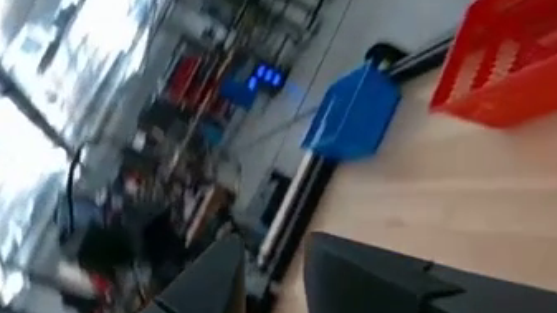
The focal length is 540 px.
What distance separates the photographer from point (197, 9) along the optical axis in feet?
12.951

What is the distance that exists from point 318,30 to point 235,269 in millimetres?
4339

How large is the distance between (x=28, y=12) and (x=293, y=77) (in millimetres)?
1993

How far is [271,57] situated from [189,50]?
2.124ft

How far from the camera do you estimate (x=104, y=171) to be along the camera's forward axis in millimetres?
3778

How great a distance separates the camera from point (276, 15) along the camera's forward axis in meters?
4.163

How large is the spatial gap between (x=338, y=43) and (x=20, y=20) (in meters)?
2.323

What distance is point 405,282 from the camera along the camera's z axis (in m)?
0.075

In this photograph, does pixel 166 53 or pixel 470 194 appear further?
pixel 166 53

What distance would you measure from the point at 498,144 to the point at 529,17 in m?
0.111

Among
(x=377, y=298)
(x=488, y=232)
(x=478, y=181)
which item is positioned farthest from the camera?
(x=478, y=181)

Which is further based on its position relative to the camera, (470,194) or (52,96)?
(52,96)

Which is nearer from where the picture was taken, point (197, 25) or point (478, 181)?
point (478, 181)

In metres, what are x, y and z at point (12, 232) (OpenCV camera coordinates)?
(-1.813, 0.517, 3.492)

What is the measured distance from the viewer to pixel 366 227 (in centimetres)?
59.5

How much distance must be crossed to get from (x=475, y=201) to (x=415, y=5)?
131.47 inches

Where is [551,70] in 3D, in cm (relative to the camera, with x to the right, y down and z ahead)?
(17.3, -5.5, 35.9)

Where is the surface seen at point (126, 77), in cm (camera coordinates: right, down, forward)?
(-109.8, -56.9, 379.1)

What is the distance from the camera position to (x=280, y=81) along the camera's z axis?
4.191 meters

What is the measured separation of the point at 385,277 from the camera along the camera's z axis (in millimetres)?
77

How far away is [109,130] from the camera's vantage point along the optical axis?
3773 millimetres

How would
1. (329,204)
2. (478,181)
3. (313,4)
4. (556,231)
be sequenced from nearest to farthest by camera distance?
(556,231) < (478,181) < (329,204) < (313,4)

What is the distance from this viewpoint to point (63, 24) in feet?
11.728
